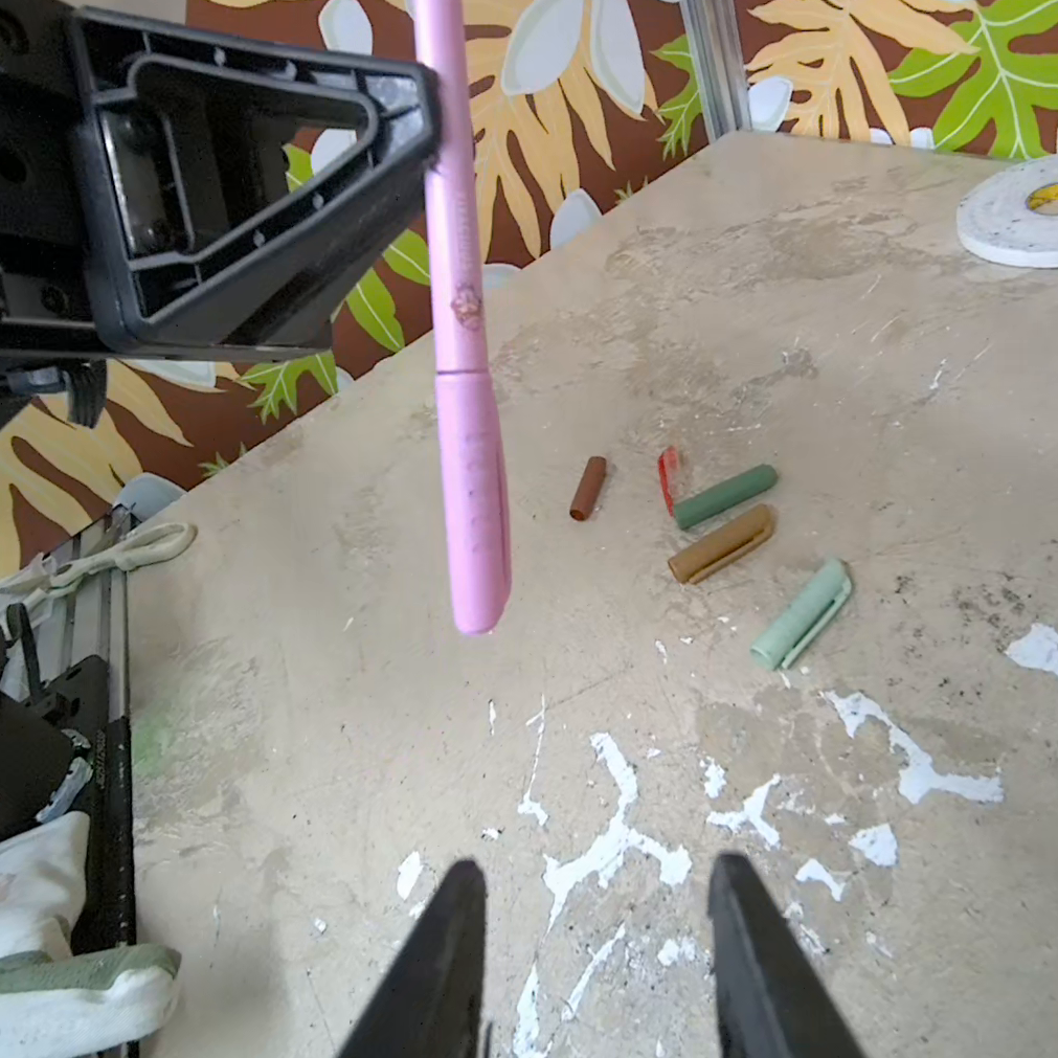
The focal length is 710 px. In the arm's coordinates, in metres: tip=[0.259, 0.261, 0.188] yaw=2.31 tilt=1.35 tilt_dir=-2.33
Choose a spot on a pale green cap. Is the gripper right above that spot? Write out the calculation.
Pale green cap: pixel (804, 611)
Where the gripper would land: below the picture
Error right in the picture ≈ 0.045 m
Error up in the picture ≈ 0.168 m
Picture right, in the arm's axes = (cos(yaw), sin(yaw)) = (cos(2.31), sin(2.31)) = (-0.674, 0.739)
Picture up, in the arm's axes = (-sin(yaw), cos(yaw)) = (-0.739, -0.674)
Move = error right × picture right + error up × picture up = 0.045 × (-0.674, 0.739) + 0.168 × (-0.739, -0.674) = (-0.154, -0.080) m
Goal = tip + move = (0.259, 0.261) + (-0.154, -0.080) = (0.105, 0.181) m
Distance to move = √((-0.154)² + (-0.080)²) = 0.174 m
Lined up (within 0.02 m)? 0.174 ≥ 0.02, so no
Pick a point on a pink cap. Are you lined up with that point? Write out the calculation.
Pink cap: pixel (474, 501)
Where the gripper would land: below the picture
Error right in the picture ≈ -0.027 m
Error up in the picture ≈ 0.083 m
Picture right, in the arm's axes = (cos(yaw), sin(yaw)) = (cos(2.31), sin(2.31)) = (-0.674, 0.739)
Picture up, in the arm's axes = (-sin(yaw), cos(yaw)) = (-0.739, -0.674)
Move = error right × picture right + error up × picture up = -0.027 × (-0.674, 0.739) + 0.083 × (-0.739, -0.674) = (-0.043, -0.076) m
Goal = tip + move = (0.259, 0.261) + (-0.043, -0.076) = (0.216, 0.185) m
Distance to move = √((-0.043)² + (-0.076)²) = 0.087 m
Lined up (within 0.02 m)? 0.087 ≥ 0.02, so no
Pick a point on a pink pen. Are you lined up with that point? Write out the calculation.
Pink pen: pixel (458, 229)
Where the gripper would land: below the picture
Error right in the picture ≈ -0.014 m
Error up in the picture ≈ 0.112 m
Picture right, in the arm's axes = (cos(yaw), sin(yaw)) = (cos(2.31), sin(2.31)) = (-0.674, 0.739)
Picture up, in the arm's axes = (-sin(yaw), cos(yaw)) = (-0.739, -0.674)
Move = error right × picture right + error up × picture up = -0.014 × (-0.674, 0.739) + 0.112 × (-0.739, -0.674) = (-0.073, -0.086) m
Goal = tip + move = (0.259, 0.261) + (-0.073, -0.086) = (0.186, 0.175) m
Distance to move = √((-0.073)² + (-0.086)²) = 0.113 m
Lined up (within 0.02 m)? 0.113 ≥ 0.02, so no
